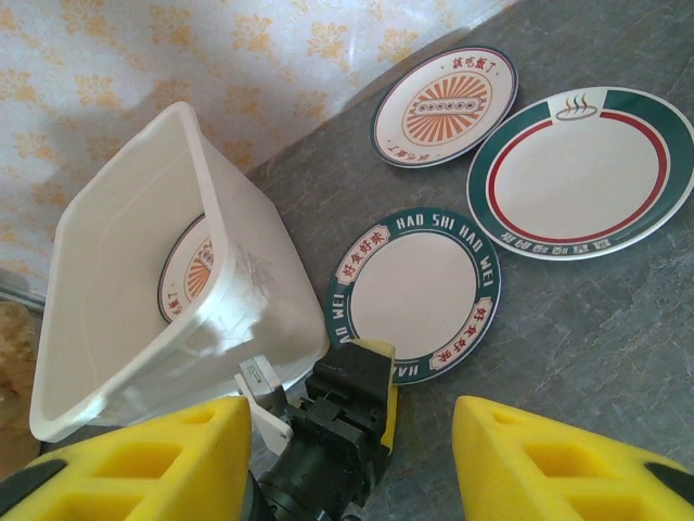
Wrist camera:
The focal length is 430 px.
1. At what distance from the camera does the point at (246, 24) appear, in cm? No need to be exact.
The point at (246, 24) sits 51 cm from the camera.
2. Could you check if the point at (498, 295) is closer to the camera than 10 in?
no
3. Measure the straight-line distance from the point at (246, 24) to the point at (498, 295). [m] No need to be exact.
The 3D distance between the point at (246, 24) and the point at (498, 295) comes to 0.44 m.
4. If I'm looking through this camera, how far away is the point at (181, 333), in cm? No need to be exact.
Measured from the camera, the point at (181, 333) is 30 cm away.
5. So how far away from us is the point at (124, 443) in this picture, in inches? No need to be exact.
Along the camera's viewing axis, the point at (124, 443) is 3 in out.
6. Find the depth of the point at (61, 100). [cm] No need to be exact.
The camera sees the point at (61, 100) at a depth of 56 cm.
